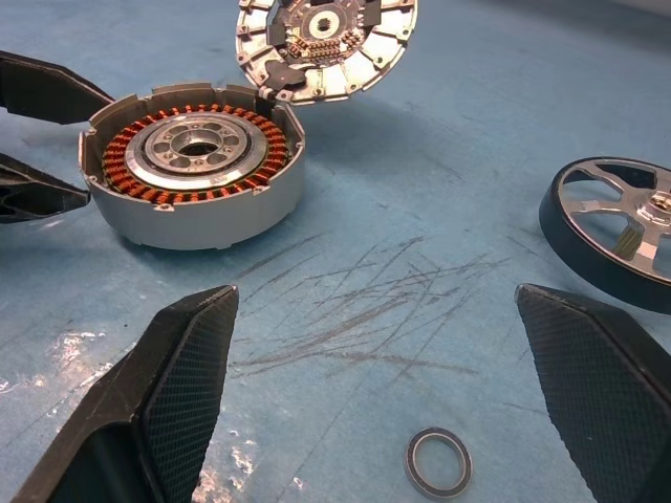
**Distance between the surface at [592, 347] and the surface at [444, 110] please
(in centimeters) Leave out the unit.**
24.4

**Can you tell if the surface at [262, 50] is closer to the camera than the surface at [599, 453]?**
no

**18 cm — is the surface at [592, 347] closer than that to the camera?**
yes

**The surface at [567, 370] — depth? (in centimeters) Leave out the unit.**
8.3

**the depth at the surface at [444, 110]? (in centimeters) Leave out the unit.**
28.8

